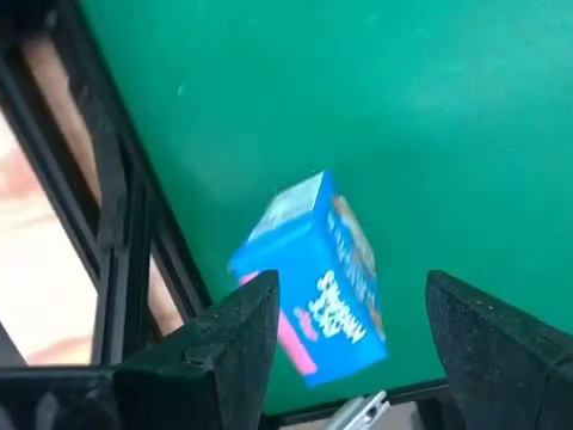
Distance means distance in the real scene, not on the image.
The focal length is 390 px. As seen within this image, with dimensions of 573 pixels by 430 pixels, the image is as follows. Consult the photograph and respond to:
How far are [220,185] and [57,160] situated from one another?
10.8 cm

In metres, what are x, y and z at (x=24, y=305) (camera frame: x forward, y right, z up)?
(0.344, -0.221, -0.077)

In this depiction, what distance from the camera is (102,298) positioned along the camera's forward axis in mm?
223

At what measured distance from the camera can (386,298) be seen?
0.300m

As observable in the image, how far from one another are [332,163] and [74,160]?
0.591 feet

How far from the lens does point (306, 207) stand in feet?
0.585

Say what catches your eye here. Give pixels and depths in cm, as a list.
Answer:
- blue cereal box (315, 281): 16.1 cm

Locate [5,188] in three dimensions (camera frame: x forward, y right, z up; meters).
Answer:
(0.308, -0.211, 0.020)

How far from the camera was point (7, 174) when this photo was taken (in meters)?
0.304

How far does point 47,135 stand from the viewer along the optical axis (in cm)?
26.8

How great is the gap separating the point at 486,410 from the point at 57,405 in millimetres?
72

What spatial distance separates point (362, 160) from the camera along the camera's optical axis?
10.46 inches

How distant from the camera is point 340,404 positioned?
13.16 inches

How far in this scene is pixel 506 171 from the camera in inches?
10.07

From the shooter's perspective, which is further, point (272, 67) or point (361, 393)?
point (361, 393)

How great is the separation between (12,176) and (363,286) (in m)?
0.275

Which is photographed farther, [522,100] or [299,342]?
[522,100]
